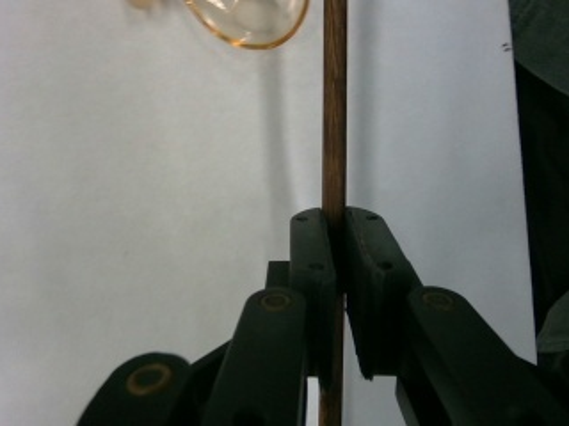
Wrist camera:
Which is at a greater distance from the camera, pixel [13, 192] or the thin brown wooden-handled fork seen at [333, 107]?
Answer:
Farther: pixel [13, 192]
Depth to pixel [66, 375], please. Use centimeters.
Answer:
The camera is 14.9 cm from pixel [66, 375].
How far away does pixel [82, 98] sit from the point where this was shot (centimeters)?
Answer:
It's roughly 13.7 cm from the lens.
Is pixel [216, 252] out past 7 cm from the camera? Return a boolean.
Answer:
True
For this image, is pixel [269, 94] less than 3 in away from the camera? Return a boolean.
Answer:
False
